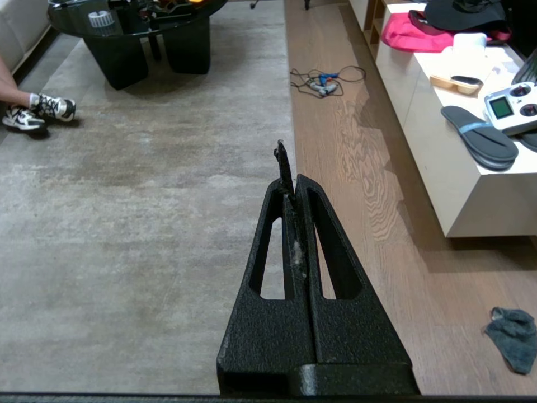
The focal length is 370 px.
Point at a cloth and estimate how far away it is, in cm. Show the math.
Pixel: (512, 331)
Opposite edges: (498, 349), (534, 324)
Span in the image = √((534 - 498)² + (349 - 324)²) = 44 px
Real span ≈ 12.6 cm
Depth = focal length · real span / span in the image = 370 · 12.6 / 44 = 106.0 cm
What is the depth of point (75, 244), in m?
1.360
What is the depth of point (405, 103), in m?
1.492
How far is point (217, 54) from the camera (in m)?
2.261
